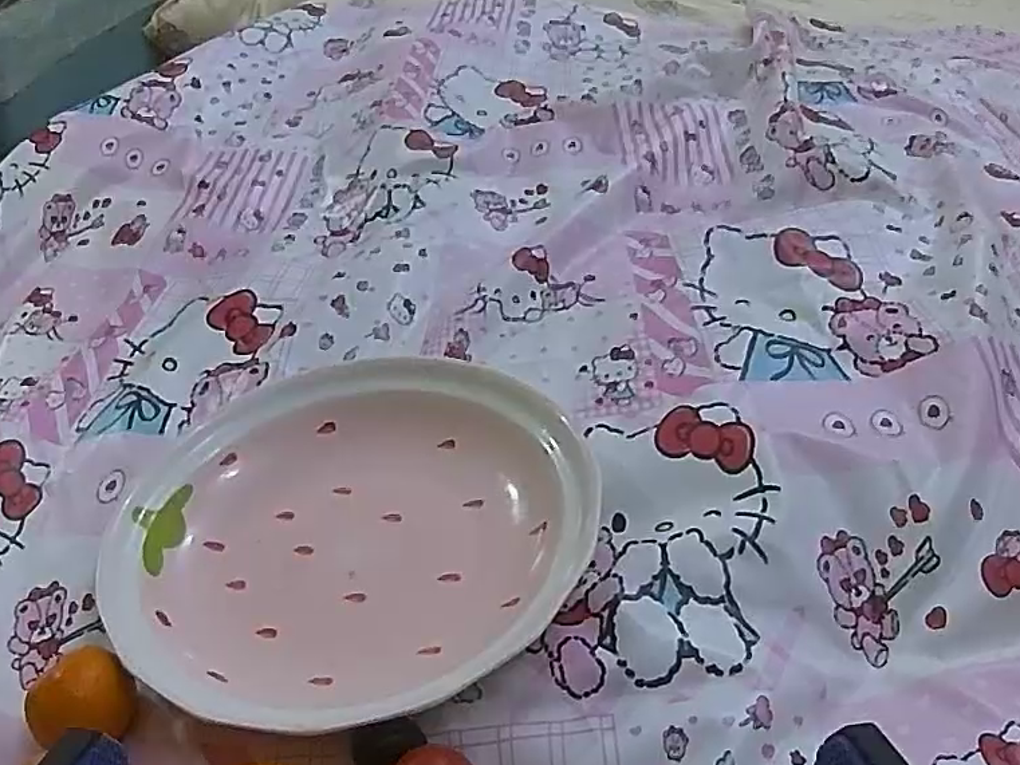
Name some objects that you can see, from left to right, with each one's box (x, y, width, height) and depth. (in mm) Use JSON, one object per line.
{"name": "large orange fruit", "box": [24, 644, 113, 104], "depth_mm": 260}
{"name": "pink strawberry plate", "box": [97, 358, 502, 376], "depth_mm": 336}

